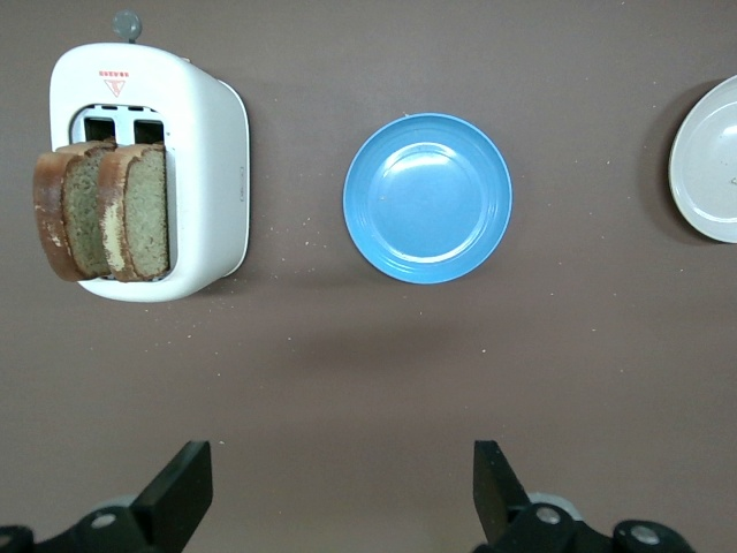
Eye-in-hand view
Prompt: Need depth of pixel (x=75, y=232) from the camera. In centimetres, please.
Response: 33.0 centimetres

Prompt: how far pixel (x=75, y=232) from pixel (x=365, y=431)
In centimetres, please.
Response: 42.9 centimetres

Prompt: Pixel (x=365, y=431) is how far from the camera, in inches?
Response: 24.1 inches

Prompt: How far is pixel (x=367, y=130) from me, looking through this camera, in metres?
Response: 0.528 metres

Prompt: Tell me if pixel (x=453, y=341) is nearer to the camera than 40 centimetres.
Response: No

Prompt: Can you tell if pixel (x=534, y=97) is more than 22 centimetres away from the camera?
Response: Yes

